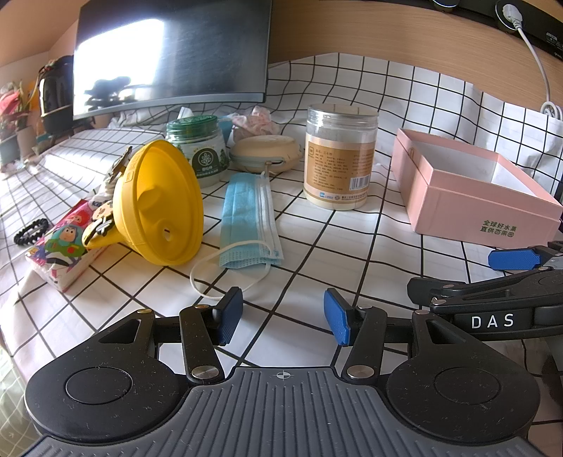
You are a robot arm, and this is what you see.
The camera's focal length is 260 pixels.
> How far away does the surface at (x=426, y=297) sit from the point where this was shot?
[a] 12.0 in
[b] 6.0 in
b
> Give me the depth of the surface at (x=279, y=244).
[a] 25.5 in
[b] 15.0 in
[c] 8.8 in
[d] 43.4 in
c
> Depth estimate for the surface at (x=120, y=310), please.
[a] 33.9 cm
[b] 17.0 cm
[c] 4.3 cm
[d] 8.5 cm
b
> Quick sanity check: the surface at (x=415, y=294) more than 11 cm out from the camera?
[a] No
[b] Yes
b
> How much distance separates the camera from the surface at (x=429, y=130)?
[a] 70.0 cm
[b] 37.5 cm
b
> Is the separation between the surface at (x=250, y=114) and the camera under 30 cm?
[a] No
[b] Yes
a
